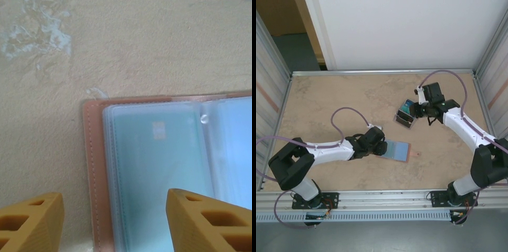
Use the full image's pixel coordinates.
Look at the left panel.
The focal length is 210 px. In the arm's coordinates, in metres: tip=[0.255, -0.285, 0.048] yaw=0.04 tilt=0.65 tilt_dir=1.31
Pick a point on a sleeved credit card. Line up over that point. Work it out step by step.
Sleeved credit card: pixel (150, 157)
Going straight down, the gripper lands at: (101, 189)
Error right in the image ≈ 0.027 m
Error up in the image ≈ 0.019 m
Image right, in the arm's axes = (cos(yaw), sin(yaw)) = (cos(0.04), sin(0.04)) = (0.999, 0.040)
Image up, in the arm's axes = (-sin(yaw), cos(yaw)) = (-0.040, 0.999)
Move = error right × image right + error up × image up = 0.027 × (0.999, 0.040) + 0.019 × (-0.040, 0.999) = (0.026, 0.020) m
New position = tip + move = (0.255, -0.285) + (0.026, 0.020) = (0.281, -0.265) m
Distance to move = √(0.026² + 0.020²) = 0.033 m
Lined up to begin with (within 0.02 m)? 0.033 ≥ 0.02, so no
